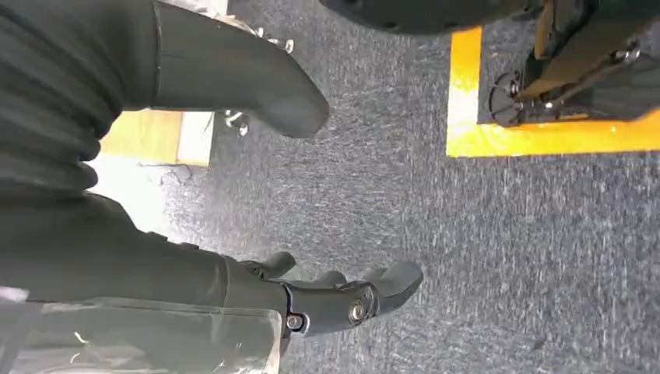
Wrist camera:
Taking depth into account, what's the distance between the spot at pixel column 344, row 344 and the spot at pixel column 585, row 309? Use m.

Approx. 0.500 metres

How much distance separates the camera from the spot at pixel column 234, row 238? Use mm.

Approx. 1167 millimetres

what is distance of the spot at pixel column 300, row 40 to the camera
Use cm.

Approx. 98.1 centimetres

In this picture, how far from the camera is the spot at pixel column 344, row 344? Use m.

Approx. 0.800 metres

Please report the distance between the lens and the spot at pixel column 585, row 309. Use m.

Approx. 0.493 metres

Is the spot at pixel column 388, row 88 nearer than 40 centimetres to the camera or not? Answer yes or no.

No

